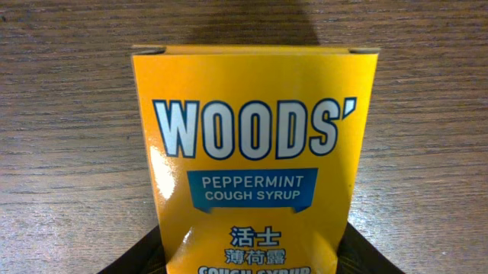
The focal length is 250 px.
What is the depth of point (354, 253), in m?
0.062
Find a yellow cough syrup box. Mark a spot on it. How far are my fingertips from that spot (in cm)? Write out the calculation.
Where the fingertips would meet: pixel (241, 226), depth ≈ 9.5 cm
Yellow cough syrup box: pixel (255, 109), depth ≈ 5.7 cm
Ahead = object depth - fingertip depth = 5.7 - 9.5 = -3.8 cm
Right of the fingertips ≈ 0.3 cm
Down from the fingertips ≈ -4.1 cm
Total distance = √(ahead² + right² + down²) = √((-3.8)² + 0.3² + (-4.1)²) = 5.6 cm
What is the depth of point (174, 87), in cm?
5.6
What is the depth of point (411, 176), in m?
0.114
